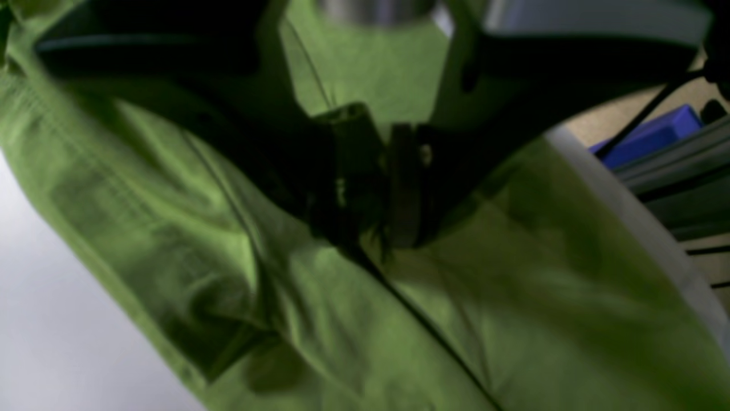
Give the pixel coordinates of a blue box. 650,134
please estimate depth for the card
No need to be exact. not in view
